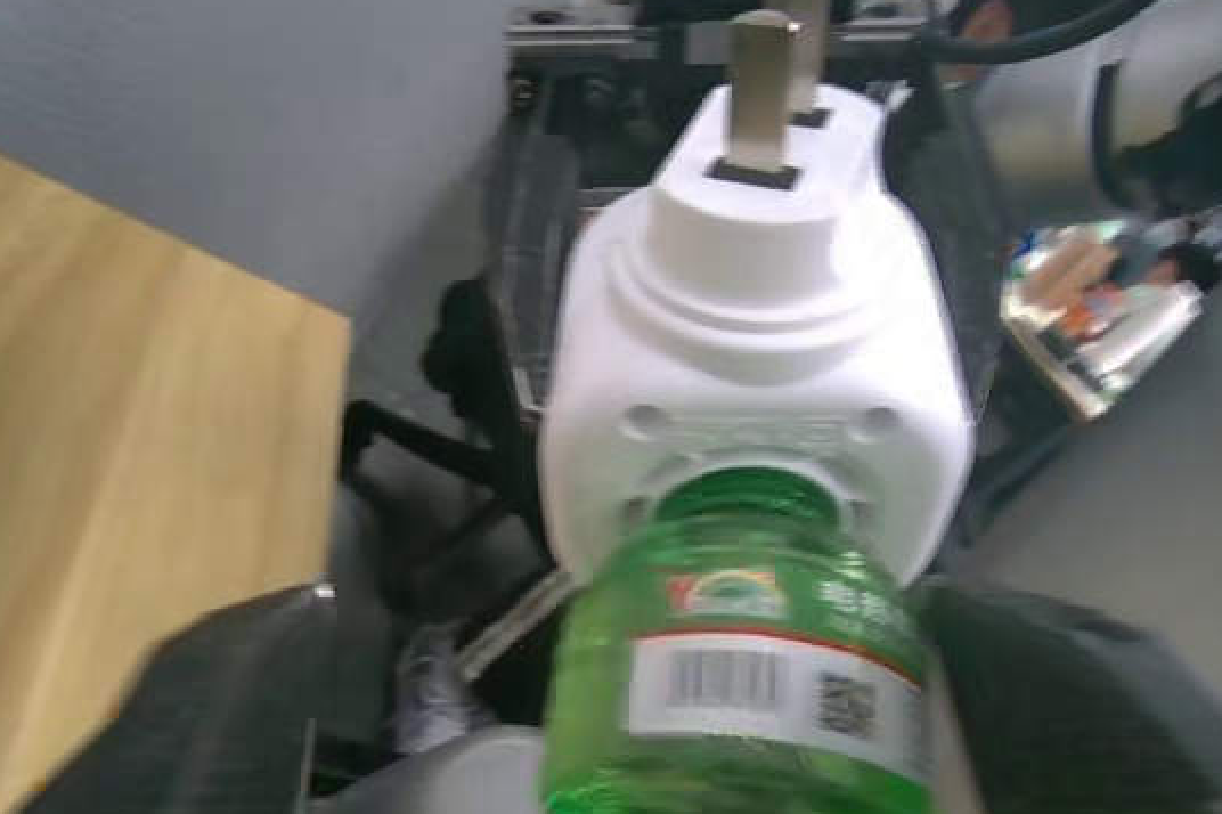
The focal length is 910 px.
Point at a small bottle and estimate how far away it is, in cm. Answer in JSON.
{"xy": [735, 717], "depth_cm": 8.2}
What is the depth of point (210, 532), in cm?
40.8
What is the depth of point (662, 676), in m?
0.086
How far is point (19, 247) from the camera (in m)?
0.454
